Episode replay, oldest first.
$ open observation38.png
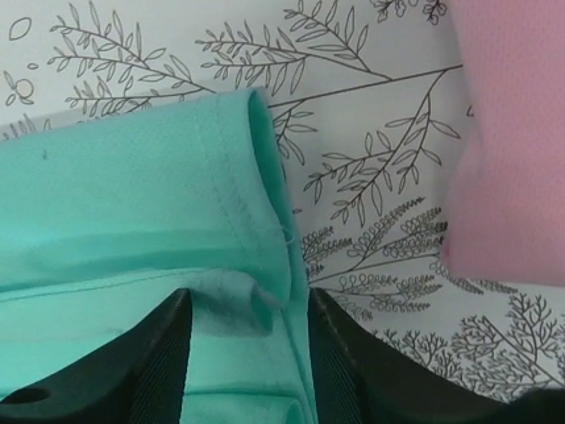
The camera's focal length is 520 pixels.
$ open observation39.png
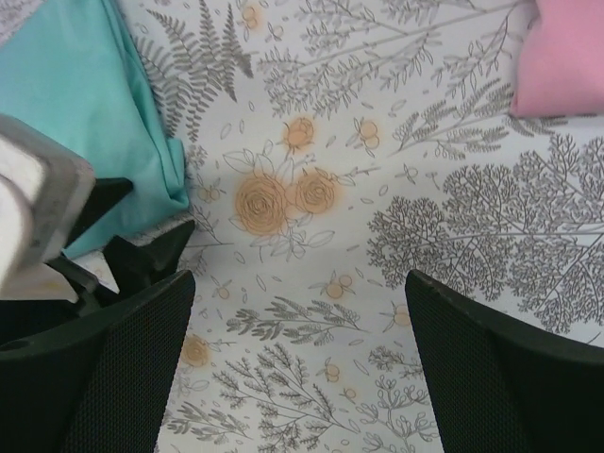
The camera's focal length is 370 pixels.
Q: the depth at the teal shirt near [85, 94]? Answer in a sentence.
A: Looking through the camera, the teal shirt near [85, 94] is about 26.8 cm away.
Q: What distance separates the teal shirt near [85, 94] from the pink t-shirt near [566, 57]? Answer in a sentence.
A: The segment joining the teal shirt near [85, 94] and the pink t-shirt near [566, 57] has a length of 29.7 cm.
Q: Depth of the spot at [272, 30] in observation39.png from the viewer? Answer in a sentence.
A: The estimated depth of the spot at [272, 30] in observation39.png from the camera is 23.3 cm.
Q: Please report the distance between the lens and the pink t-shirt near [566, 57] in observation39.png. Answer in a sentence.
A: The pink t-shirt near [566, 57] in observation39.png is at a depth of 16.4 cm.
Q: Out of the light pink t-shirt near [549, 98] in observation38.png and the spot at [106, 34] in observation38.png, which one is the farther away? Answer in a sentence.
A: Between the light pink t-shirt near [549, 98] in observation38.png and the spot at [106, 34] in observation38.png, the one lying at greater depth is the spot at [106, 34] in observation38.png.
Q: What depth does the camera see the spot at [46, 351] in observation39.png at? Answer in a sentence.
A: The spot at [46, 351] in observation39.png sits 6.9 cm from the camera.
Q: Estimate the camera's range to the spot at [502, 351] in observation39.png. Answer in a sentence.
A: Seen from the camera, the spot at [502, 351] in observation39.png lies at a depth of 7.7 cm.
